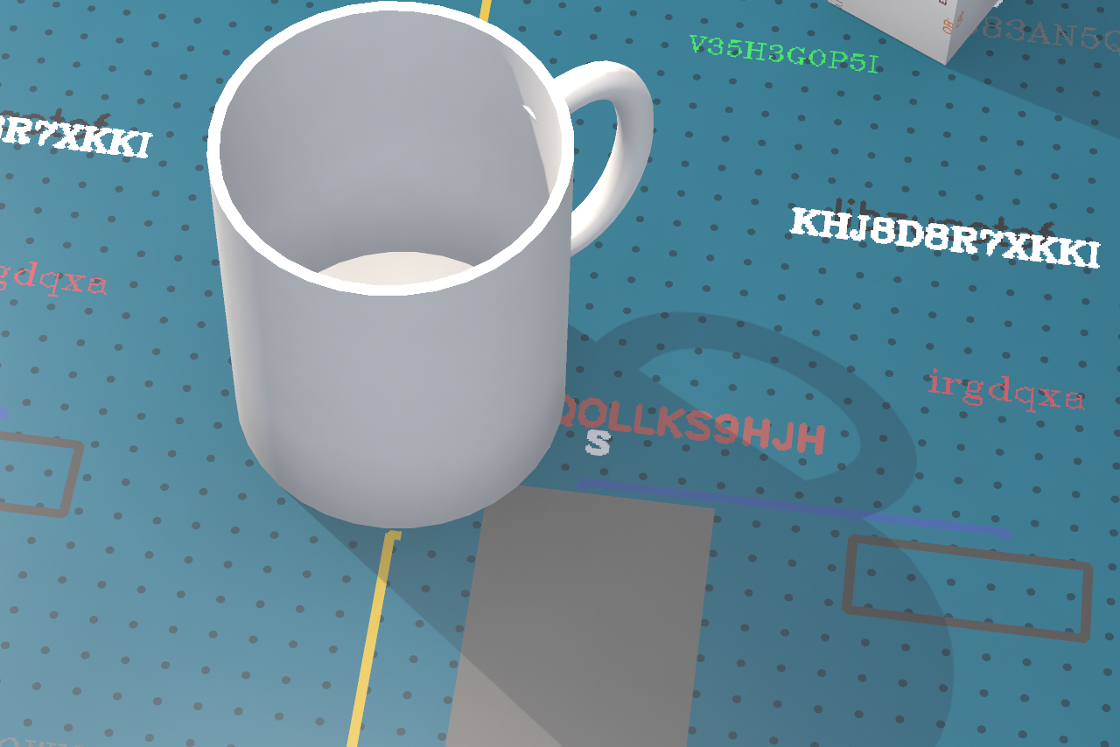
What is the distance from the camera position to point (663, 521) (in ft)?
2.898

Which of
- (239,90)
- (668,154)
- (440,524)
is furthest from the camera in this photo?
(668,154)

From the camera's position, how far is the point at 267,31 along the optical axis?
97.1 cm

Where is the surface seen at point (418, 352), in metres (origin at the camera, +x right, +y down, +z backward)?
(-0.035, -0.005, -0.810)

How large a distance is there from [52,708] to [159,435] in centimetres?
8.6

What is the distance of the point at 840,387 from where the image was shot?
908 millimetres

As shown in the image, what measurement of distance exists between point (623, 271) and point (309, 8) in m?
0.132

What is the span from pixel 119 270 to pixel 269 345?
11.2 cm

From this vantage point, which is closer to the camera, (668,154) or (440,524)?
(440,524)

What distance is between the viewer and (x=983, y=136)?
0.955 meters

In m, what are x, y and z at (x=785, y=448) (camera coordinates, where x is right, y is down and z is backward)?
(0.061, 0.020, -0.897)

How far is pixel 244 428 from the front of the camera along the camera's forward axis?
2.921 ft

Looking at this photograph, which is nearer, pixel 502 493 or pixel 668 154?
pixel 502 493

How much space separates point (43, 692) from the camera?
852 millimetres

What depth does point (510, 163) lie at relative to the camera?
869mm

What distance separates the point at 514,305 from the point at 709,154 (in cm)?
15.5

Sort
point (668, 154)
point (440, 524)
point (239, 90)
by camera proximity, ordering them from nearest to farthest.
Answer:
point (239, 90), point (440, 524), point (668, 154)

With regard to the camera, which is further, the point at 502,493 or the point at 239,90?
the point at 502,493

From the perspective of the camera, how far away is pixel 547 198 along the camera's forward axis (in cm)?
85.8

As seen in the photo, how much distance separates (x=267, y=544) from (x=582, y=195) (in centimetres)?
14.3

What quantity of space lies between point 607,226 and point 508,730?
144 mm

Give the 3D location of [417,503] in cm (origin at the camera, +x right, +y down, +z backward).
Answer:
(-3.8, 3.4, -87.0)

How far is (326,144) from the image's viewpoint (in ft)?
2.869
